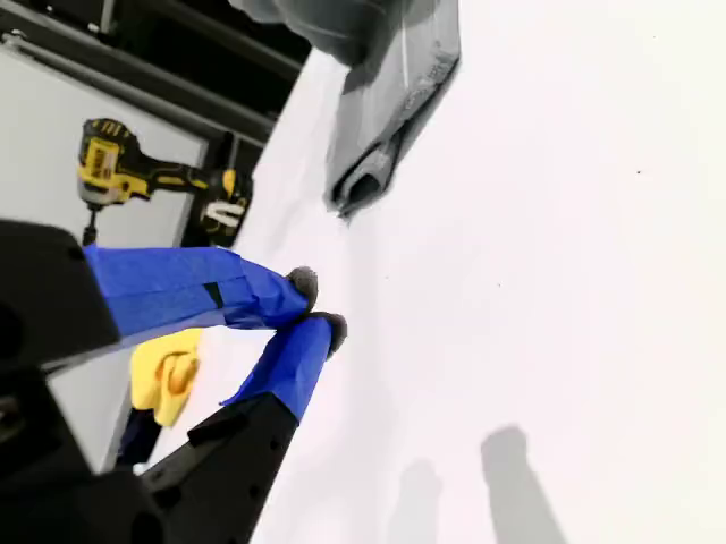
[request] Checking: how far is the spot at x=646, y=489 from my camera right now? In mm, please.
[reply] 124
[request] Checking: how far is the spot at x=690, y=277 from my camera right now? In mm, please.
[reply] 131
[request] Checking: how far is the spot at x=319, y=498 from my camera right now? In mm, please.
[reply] 264
[request] Checking: how far is the spot at x=372, y=407 from my camera right now? In mm, please.
[reply] 244
[request] Checking: how far is the spot at x=429, y=528 from my camera right now? In mm, please.
[reply] 185
